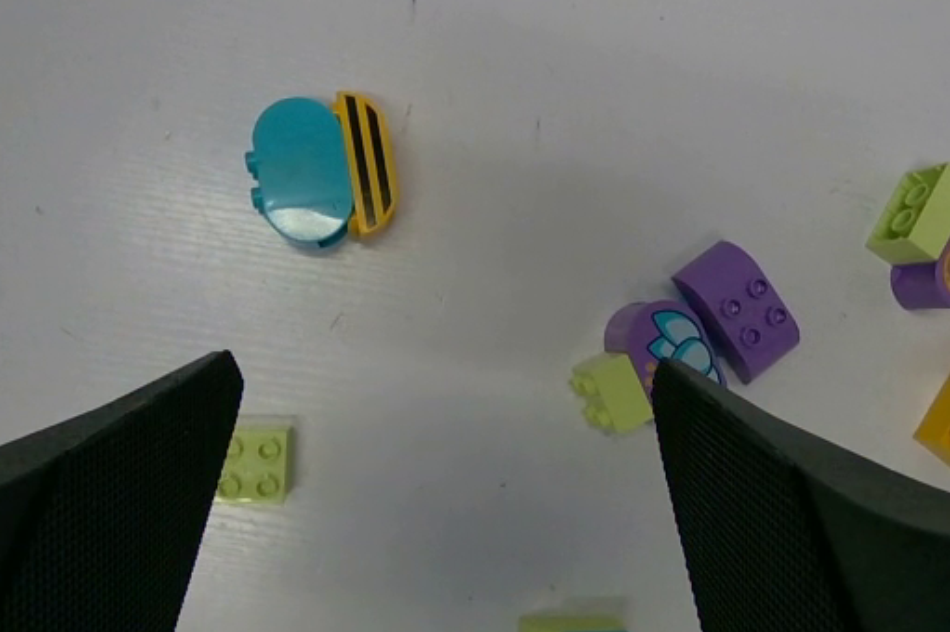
1. Suppose this picture is shown in an ordinary, unmirrored preview. Does the lime green brick @ 605,380 appear on the left or right side of the lego @ 748,322?
Left.
2. With image x growing to the right, if the target is the lego @ 748,322 and the gripper is at the purple brick @ 930,285, is the error (target x minus gripper x) positive or negative?
Negative.
3. Which sideways nudge to the purple brick @ 930,285 is the risky one with the lime green brick @ 605,380 nearby, left or right from the camera's view?
Left.
